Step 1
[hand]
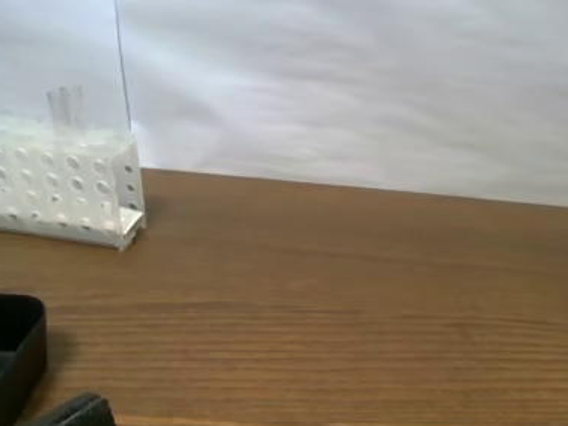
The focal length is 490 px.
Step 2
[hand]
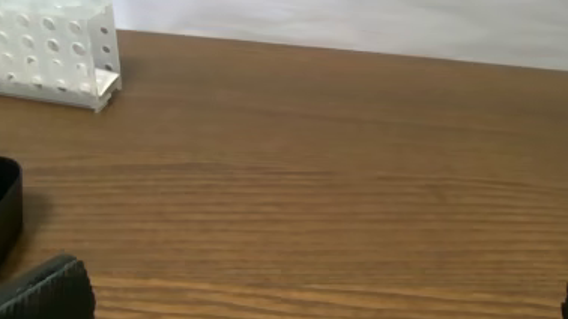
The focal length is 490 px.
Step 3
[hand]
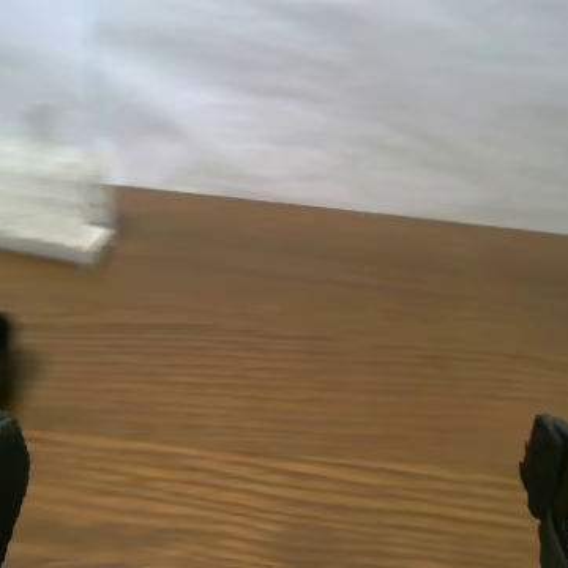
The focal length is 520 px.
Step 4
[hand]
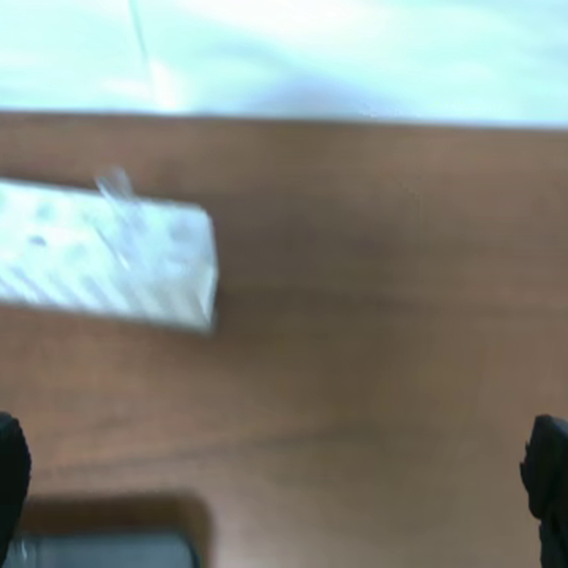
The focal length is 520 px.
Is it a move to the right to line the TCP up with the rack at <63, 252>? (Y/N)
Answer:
N
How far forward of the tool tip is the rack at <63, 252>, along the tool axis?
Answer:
194 mm
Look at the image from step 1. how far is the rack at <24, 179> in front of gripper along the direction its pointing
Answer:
304 mm
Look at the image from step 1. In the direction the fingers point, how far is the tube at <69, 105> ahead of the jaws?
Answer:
346 mm
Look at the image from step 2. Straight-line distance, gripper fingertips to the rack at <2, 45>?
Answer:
435 mm
